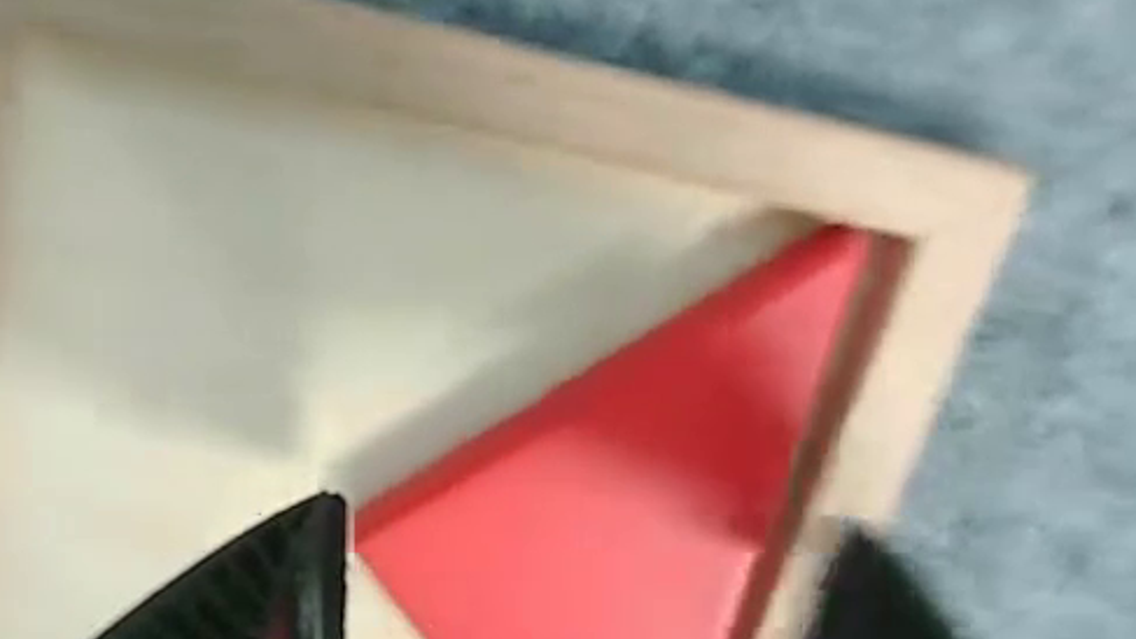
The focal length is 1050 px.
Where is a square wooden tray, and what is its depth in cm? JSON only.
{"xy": [416, 59], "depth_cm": 11.0}
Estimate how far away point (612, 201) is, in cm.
11.9
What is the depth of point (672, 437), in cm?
12.3
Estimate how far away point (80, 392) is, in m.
0.131
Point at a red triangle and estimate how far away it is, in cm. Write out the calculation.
Position in the image: (637, 516)
Opposite edges: (447, 459), (756, 566)
Size in the image = sqrt((756 - 447)**2 + (566 - 459)**2) = 327 px
True size ~ 3.9 cm
Distance = focal length * true size / size in the image = 1050 * 3.9 / 327 = 12.5 cm
